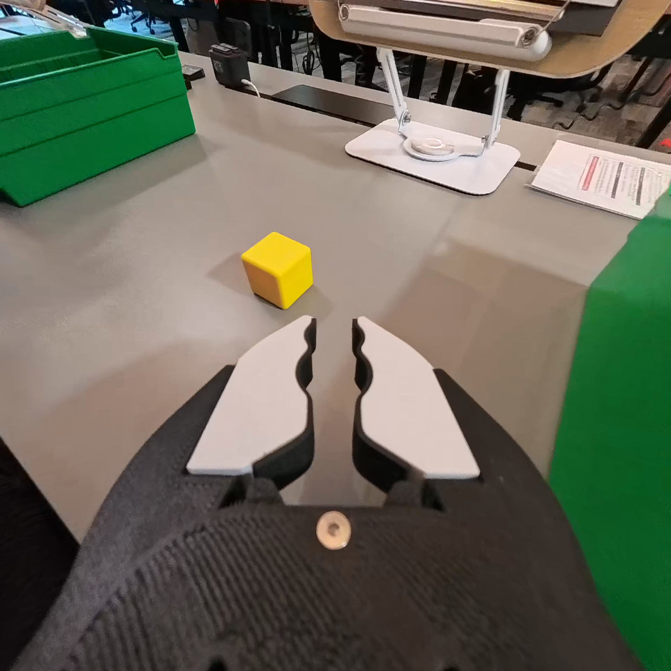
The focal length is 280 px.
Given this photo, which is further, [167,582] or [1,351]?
[1,351]

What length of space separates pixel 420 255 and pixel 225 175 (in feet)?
0.944

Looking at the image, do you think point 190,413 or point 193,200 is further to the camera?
point 193,200

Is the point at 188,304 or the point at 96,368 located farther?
the point at 188,304

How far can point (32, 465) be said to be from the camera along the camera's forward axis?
172 millimetres

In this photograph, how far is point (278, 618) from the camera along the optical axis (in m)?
0.041

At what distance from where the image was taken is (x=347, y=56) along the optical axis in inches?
83.78

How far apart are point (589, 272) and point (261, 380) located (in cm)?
33.7

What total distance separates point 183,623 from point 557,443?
0.213 m

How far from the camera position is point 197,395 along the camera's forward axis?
3.28 inches

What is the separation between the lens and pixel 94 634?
3.9 cm

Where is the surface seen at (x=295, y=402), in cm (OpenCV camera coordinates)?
(-1.2, 1.9, 8.2)

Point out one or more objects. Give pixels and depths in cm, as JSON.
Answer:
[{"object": "green bin", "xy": [91, 109], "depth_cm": 33.7}, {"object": "yellow cube", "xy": [278, 270], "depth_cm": 21.4}, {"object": "grey table", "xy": [127, 290], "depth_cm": 25.7}, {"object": "white stand", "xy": [435, 159], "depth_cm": 39.6}]

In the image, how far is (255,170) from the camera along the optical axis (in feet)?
1.285

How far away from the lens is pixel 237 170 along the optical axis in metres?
0.389

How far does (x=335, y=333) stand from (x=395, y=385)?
0.476ft

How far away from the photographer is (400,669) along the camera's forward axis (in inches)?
1.45

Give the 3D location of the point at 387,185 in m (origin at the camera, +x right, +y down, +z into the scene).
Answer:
(0.068, -0.198, 0.370)
